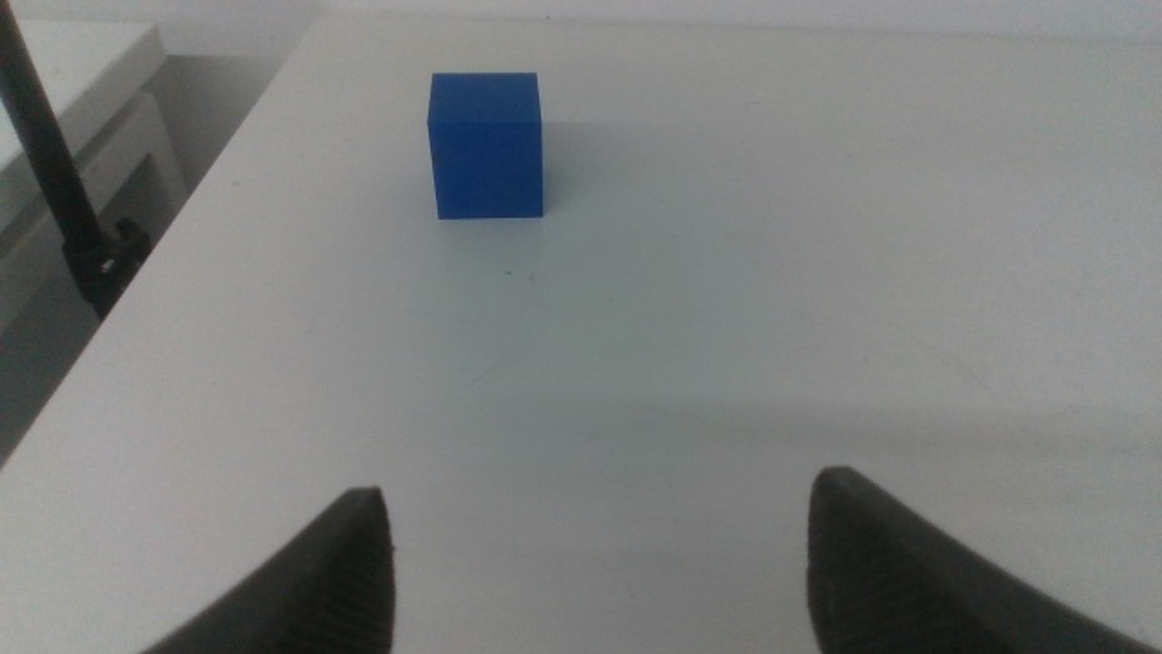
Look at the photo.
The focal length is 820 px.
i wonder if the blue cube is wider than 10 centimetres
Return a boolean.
false
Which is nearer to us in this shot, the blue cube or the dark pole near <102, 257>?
blue cube
